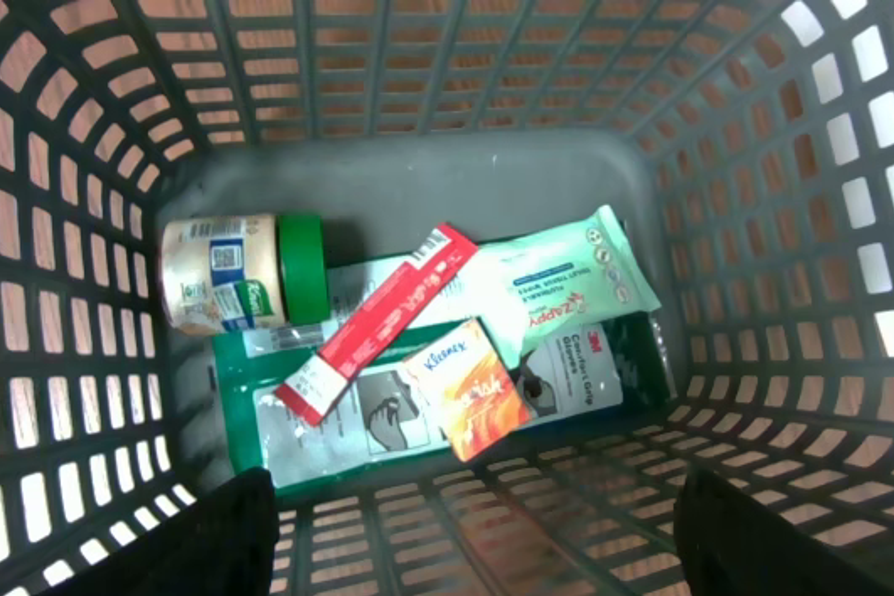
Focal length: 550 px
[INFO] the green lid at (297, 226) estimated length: 0.061 m
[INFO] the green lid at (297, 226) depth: 0.304 m
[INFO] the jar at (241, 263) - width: 0.082 m
